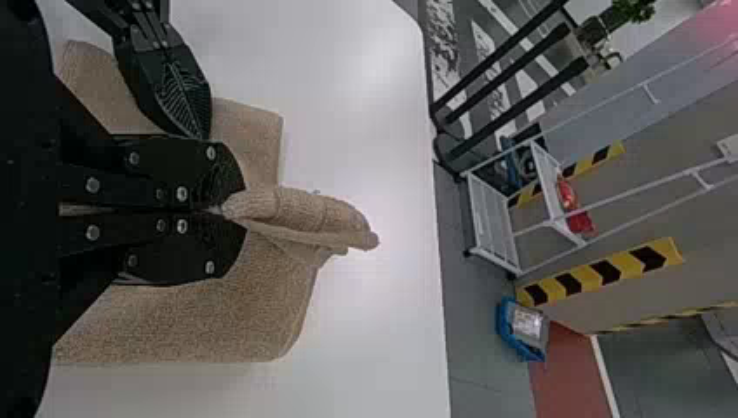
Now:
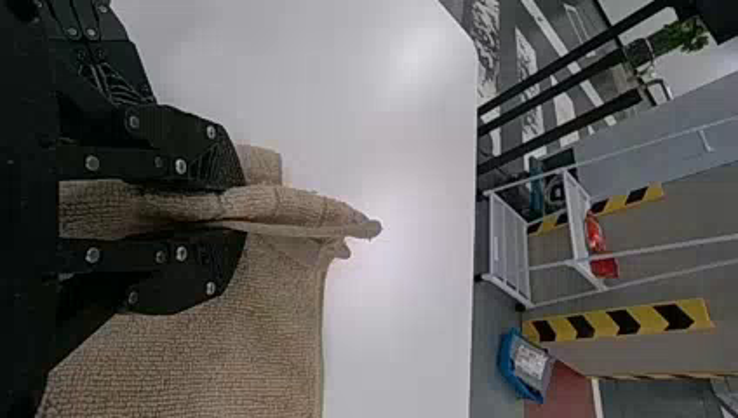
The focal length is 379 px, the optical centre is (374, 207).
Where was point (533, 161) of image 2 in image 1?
[504, 140]
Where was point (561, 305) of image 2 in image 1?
[547, 267]
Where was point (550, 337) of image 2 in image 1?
[543, 299]
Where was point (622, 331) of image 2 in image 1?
[606, 281]
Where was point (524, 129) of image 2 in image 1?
[492, 110]
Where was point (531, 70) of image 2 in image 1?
[490, 55]
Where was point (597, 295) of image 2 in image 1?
[579, 251]
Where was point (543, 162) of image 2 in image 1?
[514, 140]
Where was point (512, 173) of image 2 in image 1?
[486, 154]
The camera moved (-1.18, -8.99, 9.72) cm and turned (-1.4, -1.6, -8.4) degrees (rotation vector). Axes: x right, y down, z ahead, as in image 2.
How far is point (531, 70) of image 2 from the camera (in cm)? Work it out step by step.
Match in image 1: (490, 55)
Lens distortion: small
Corrected for the turn = (490, 55) rotated by (1.4, 1.6, 8.4) degrees = (525, 62)
Shift in y = 62 - 70 = -8 px, too small to triangulate
Estimated depth ≈ 373.3 cm
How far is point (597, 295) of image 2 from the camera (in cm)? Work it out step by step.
Match in image 1: (579, 251)
Lens distortion: small
Corrected for the turn = (579, 251) rotated by (1.4, 1.6, 8.4) degrees = (584, 273)
Shift in y = 273 - 295 = -22 px
Pixels from centre = 273 - 207 = 66 px
Depth = (focal length · move down - pixels from centre · move ahead) / shift = (379 · (-8.99) - 66 · 9.72) / (-22) = (-3407.21 - 641.52) / (-22) = -4048.73 / (-22) = 184.0 cm
